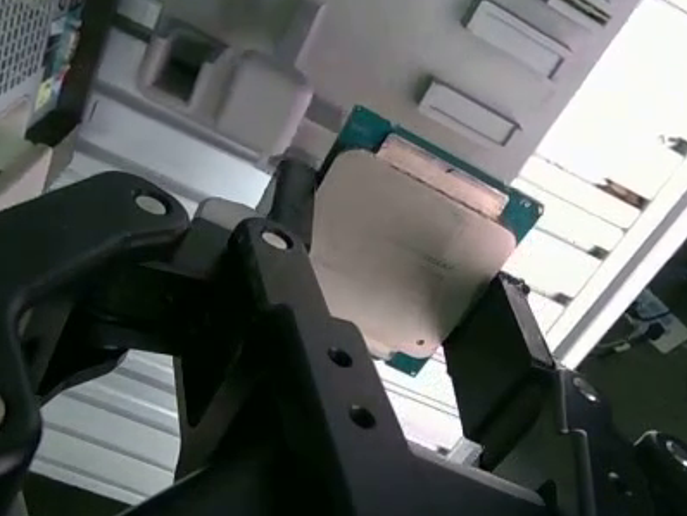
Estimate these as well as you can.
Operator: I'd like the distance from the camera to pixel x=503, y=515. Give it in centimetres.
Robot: 9 centimetres
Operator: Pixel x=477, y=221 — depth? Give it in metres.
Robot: 0.14 metres
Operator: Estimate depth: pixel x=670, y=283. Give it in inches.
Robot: 53 inches
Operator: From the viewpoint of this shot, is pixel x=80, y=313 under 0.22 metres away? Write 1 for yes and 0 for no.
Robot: 1
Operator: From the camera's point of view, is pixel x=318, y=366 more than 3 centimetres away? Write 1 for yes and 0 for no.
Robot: 1
